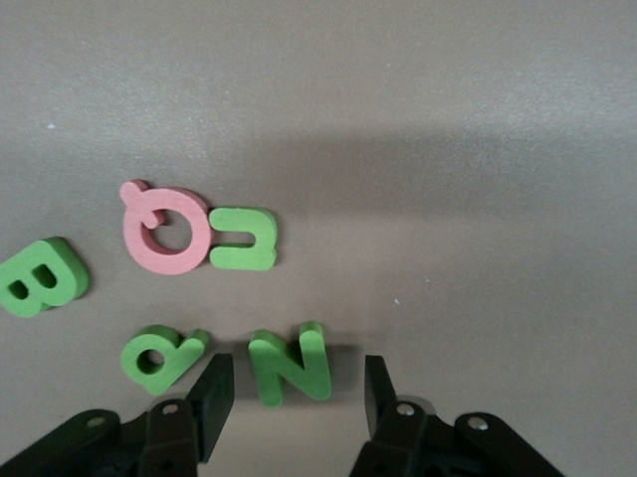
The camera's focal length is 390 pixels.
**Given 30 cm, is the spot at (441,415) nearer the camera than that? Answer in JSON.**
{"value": true}

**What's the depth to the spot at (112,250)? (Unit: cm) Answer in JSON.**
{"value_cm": 15.0}

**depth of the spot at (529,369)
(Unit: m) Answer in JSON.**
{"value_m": 0.168}

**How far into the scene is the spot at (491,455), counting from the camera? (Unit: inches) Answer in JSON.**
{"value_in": 3.7}

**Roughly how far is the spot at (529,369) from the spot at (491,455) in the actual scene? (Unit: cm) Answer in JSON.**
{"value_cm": 9.0}

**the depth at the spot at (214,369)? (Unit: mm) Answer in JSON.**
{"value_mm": 144}

